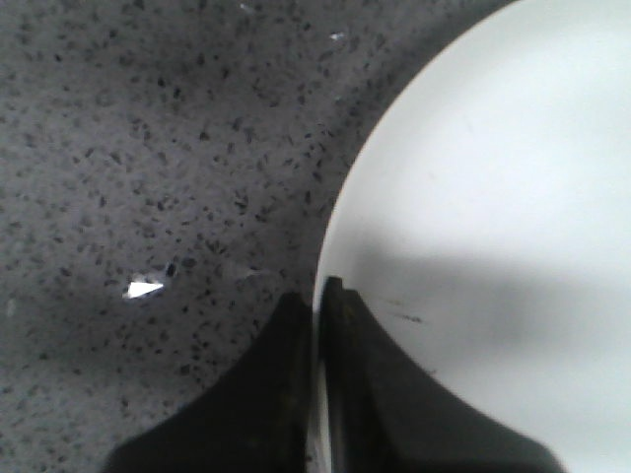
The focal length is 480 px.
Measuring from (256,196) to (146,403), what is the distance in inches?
2.51

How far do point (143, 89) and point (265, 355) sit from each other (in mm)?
79

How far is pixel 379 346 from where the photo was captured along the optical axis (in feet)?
0.30

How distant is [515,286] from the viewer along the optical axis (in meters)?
0.14

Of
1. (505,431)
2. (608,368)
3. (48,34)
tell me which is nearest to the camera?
(505,431)

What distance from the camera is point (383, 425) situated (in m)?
0.06

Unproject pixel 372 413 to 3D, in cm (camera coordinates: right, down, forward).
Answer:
(0.8, 2.9, 7.0)

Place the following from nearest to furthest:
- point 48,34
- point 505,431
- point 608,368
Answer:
point 505,431 < point 48,34 < point 608,368

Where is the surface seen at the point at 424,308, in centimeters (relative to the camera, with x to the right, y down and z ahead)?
(3.1, 2.7, 14.0)

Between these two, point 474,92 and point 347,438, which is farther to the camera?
point 474,92

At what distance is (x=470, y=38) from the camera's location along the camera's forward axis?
0.13 metres

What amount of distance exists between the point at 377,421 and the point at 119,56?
0.11 metres

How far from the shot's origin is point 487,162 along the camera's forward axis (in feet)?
0.46

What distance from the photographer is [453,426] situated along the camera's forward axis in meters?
0.06

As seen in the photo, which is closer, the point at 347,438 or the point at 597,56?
the point at 347,438

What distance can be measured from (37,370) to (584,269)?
6.10 inches

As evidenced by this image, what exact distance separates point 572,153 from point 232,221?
99mm

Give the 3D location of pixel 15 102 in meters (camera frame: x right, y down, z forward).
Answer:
(-0.077, -0.029, 0.125)

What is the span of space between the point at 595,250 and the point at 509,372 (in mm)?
44

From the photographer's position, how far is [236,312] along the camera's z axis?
133mm

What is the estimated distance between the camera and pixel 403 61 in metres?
0.13

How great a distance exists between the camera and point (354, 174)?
0.13 meters

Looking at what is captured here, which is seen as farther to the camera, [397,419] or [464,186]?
[464,186]
